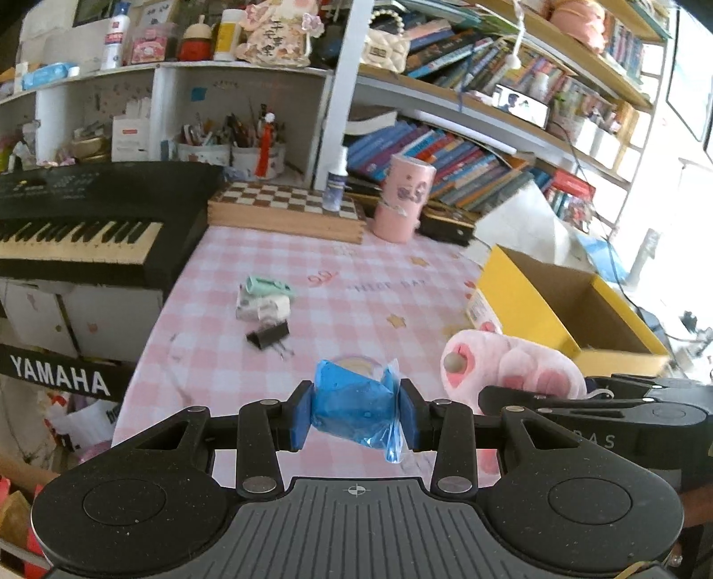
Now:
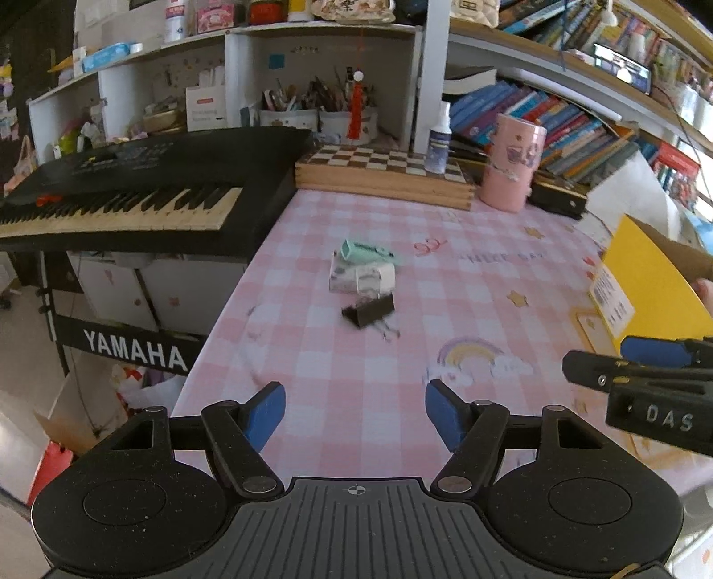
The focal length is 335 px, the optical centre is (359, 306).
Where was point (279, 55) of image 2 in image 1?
[201, 87]
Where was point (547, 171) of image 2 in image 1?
[440, 202]
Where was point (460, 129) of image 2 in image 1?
[358, 167]
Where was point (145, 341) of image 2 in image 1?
[69, 367]
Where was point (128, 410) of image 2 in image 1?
[56, 436]
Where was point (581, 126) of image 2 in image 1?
[475, 160]
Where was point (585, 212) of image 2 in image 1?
[472, 239]
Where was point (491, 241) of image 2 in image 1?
[378, 271]
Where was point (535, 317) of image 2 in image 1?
[412, 336]
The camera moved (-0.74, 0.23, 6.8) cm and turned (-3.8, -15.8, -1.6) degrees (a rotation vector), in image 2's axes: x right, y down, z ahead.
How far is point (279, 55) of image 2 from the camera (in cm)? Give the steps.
Match in image 1: (201, 87)
Lens distortion: too large to triangulate
Estimated depth ≈ 67.5 cm
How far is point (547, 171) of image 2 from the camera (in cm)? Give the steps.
Match in image 1: (440, 202)
Lens distortion: too large to triangulate
Estimated depth ≈ 64.1 cm
